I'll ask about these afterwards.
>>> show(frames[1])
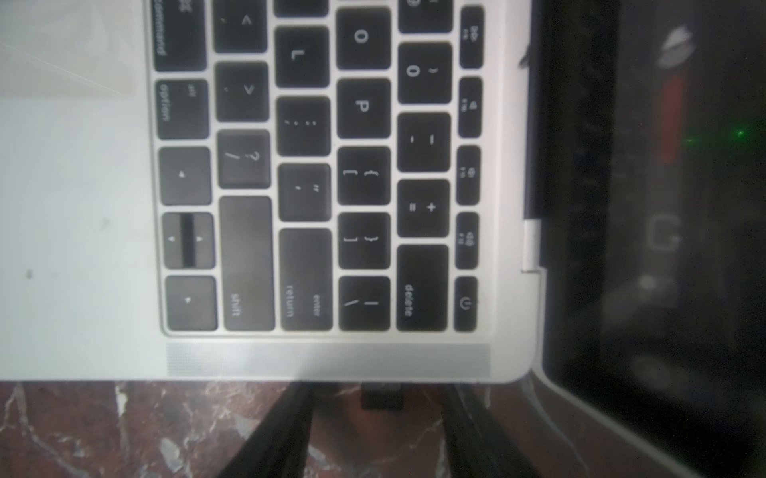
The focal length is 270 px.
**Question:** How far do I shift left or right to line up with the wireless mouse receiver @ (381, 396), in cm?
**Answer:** 0.1 centimetres right, roughly.

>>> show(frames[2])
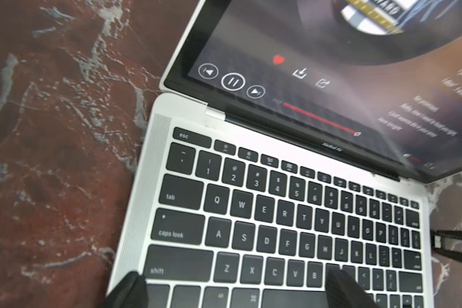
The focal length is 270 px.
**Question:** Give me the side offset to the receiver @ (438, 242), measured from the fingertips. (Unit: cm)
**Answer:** From here, 22.4 centimetres right.

